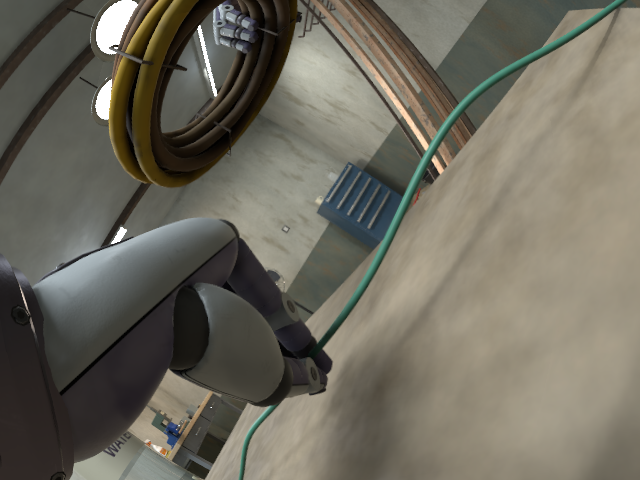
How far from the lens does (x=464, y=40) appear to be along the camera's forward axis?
1627 millimetres

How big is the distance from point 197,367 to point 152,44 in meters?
0.221

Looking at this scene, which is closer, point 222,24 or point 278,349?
point 278,349

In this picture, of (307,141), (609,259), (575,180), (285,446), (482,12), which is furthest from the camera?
(307,141)

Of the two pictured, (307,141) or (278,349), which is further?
(307,141)

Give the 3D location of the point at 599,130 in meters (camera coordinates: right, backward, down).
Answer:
(0.119, -0.086, -0.047)

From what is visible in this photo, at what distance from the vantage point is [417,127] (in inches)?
49.47

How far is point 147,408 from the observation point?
110.07 inches

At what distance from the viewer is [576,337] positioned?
0.206 feet

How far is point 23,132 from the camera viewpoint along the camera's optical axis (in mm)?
1114

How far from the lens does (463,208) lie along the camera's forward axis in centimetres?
19.6

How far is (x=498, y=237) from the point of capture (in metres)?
0.135

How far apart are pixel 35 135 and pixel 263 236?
2.972m

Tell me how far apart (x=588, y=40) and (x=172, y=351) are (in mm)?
259

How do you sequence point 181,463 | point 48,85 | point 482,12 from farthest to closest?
point 181,463 → point 482,12 → point 48,85

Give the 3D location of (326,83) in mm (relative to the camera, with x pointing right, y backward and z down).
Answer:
(67, -2895, -1618)

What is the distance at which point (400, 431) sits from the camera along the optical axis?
0.372ft

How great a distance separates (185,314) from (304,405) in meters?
0.228

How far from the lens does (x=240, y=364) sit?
8.3 cm

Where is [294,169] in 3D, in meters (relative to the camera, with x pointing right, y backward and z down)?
(-0.355, -4.186, -0.980)

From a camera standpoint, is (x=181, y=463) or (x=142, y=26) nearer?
(x=142, y=26)

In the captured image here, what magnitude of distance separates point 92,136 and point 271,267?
8.708 ft

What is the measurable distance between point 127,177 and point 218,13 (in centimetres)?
284.2
